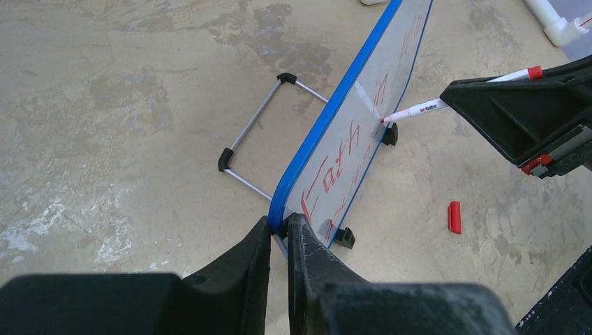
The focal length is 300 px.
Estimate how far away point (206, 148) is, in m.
0.33
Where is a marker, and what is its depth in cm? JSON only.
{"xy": [533, 72], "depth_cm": 21.6}
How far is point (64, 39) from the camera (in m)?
0.32
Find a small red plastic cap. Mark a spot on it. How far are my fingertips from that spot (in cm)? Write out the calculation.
Where the fingertips would meet: at (284, 219), depth ≈ 14.8 cm
Small red plastic cap: at (455, 227), depth ≈ 38.2 cm
Ahead = object depth - fingertip depth = 38.2 - 14.8 = 23.4 cm
Right of the fingertips ≈ 20.7 cm
Down from the fingertips ≈ 4.9 cm
Total distance = sqrt(ahead^2 + right^2 + down^2) = sqrt(23.4^2 + 20.7^2 + 4.9^2) = 31.6 cm
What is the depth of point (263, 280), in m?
0.08
